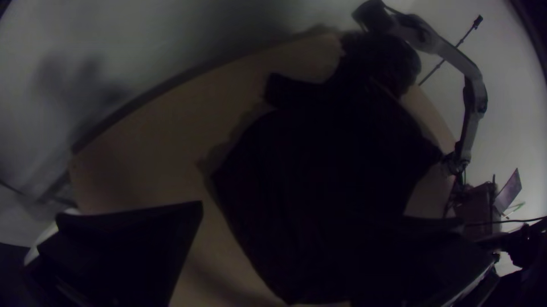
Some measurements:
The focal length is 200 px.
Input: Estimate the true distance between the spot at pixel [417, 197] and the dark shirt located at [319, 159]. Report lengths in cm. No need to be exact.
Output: ~34 centimetres
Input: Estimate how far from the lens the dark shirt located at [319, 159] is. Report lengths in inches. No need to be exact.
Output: 15 inches from the camera.
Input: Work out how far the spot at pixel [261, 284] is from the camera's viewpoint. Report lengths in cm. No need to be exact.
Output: The depth is 30 centimetres.
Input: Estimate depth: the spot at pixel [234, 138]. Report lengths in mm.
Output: Approximately 392 millimetres.
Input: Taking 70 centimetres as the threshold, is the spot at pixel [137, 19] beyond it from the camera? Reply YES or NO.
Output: NO.
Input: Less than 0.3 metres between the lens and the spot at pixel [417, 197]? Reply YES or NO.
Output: NO.
